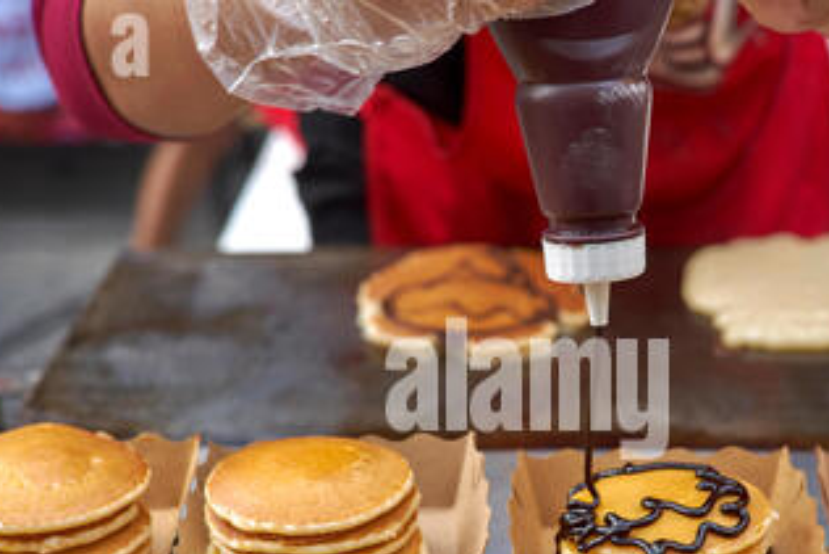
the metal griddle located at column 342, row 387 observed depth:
1.162 metres.
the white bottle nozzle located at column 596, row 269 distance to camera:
0.764 metres.
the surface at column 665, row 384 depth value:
1.150 metres.
